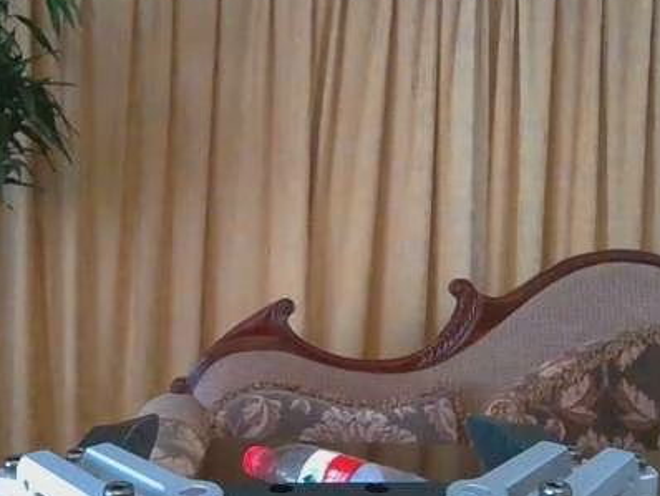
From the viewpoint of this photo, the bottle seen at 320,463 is 60.8 centimeters away.
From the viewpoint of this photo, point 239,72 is 252.3 centimeters away.
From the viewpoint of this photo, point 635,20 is 266.7 centimeters away.
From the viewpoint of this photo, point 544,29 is 262.3 centimeters away.
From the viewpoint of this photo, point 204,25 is 250.3 centimeters away.
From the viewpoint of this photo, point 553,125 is 264.3 centimeters away.
